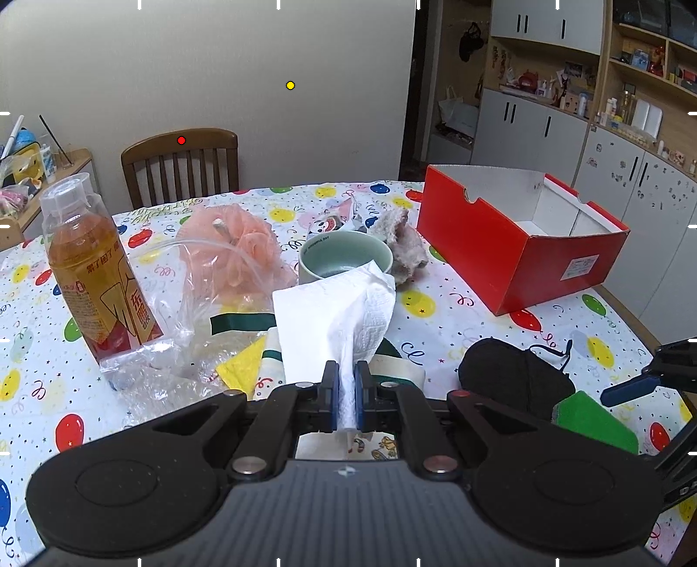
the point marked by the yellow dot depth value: 40.7 inches
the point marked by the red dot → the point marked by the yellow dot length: 17.6 inches
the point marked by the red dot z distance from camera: 38.0 inches
